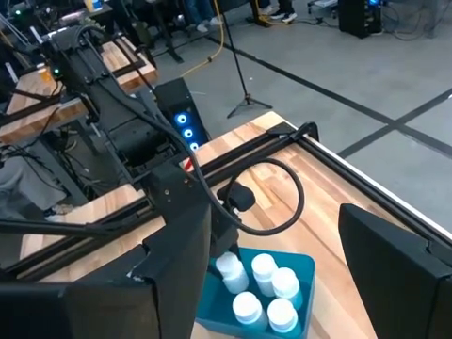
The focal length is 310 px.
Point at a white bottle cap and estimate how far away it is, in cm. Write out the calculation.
Position in the image: (247, 304)
Edge pixels: (240, 294), (253, 321)
Size in the image = sqrt((253 - 240)**2 + (321 - 294)**2) = 30 px
Physical size ~ 4.0 cm
Depth = focal length * physical size / size in the image = 310 * 4.0 / 30 = 41.3 cm
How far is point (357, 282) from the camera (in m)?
0.093
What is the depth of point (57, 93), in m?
1.526
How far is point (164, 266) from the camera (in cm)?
6.3
